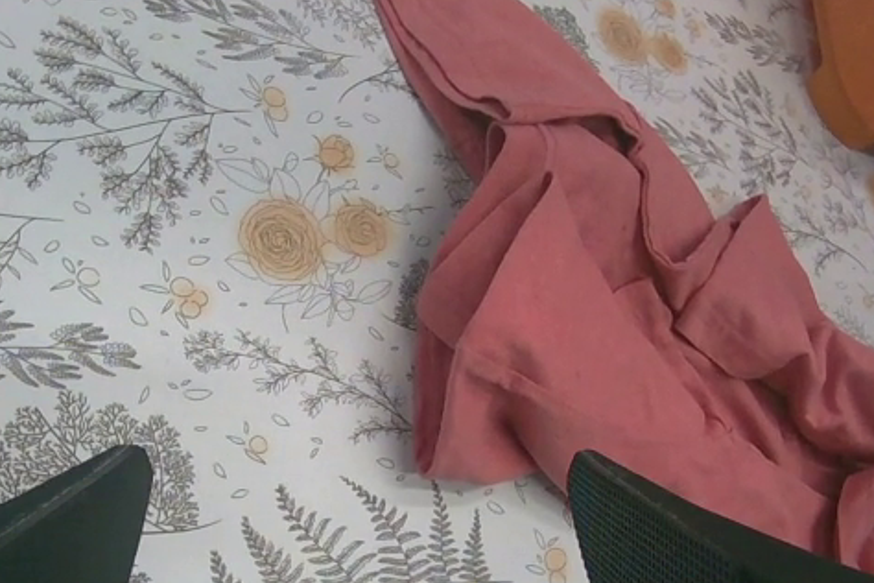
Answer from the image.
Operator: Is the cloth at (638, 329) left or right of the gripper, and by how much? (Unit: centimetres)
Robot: Right by 15.1 cm.
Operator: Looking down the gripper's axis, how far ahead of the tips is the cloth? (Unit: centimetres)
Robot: ~18.8 cm.
